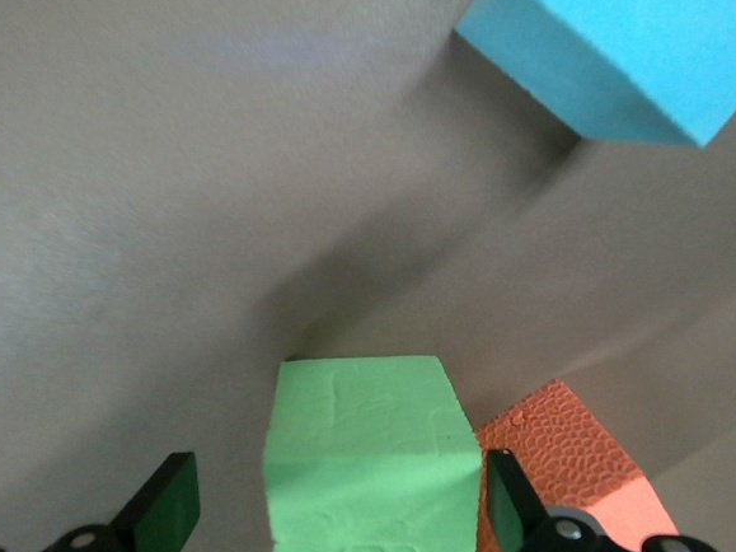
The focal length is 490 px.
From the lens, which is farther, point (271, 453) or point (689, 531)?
point (689, 531)

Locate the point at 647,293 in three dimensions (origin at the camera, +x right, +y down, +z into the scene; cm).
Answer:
(10.8, 0.7, 18.7)

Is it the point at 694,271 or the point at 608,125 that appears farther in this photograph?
the point at 694,271

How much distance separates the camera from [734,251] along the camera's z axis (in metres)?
0.18

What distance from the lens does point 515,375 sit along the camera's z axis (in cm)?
19.4

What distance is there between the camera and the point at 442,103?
0.16 meters

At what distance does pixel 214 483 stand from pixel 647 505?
15.8 centimetres

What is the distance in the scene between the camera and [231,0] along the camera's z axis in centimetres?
14.9

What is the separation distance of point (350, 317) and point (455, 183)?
0.201 feet

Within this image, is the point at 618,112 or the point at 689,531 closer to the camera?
the point at 618,112

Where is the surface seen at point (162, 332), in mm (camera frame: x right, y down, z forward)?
(-75, 21, 180)

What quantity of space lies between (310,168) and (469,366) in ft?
0.32

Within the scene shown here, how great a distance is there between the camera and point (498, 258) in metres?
0.18

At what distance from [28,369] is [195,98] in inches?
4.59

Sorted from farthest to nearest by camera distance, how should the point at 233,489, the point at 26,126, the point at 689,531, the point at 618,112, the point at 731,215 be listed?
the point at 689,531 → the point at 233,489 → the point at 731,215 → the point at 26,126 → the point at 618,112

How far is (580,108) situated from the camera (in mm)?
144

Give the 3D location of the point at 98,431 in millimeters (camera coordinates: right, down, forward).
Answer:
(-104, 60, 190)

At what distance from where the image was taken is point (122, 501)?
20.0 cm

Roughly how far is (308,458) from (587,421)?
10.5 cm

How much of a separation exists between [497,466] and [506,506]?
1.3cm

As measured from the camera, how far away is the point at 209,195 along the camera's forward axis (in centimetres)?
16.6

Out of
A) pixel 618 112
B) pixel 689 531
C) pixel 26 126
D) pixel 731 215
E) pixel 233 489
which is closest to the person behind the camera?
pixel 618 112

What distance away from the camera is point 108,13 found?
0.15 meters
